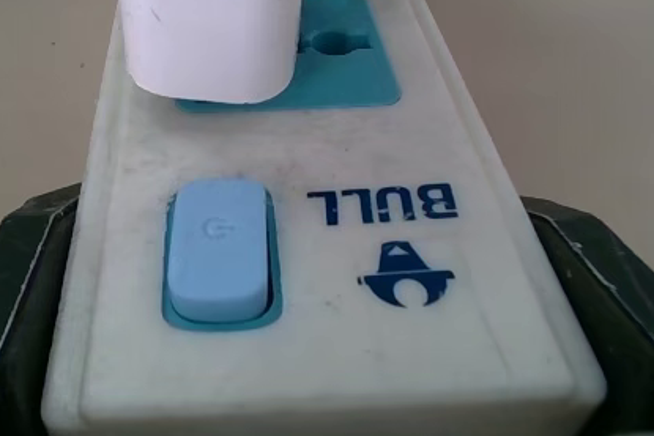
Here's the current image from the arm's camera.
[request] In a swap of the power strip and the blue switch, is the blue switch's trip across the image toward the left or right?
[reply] right
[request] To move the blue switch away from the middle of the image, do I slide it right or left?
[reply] left
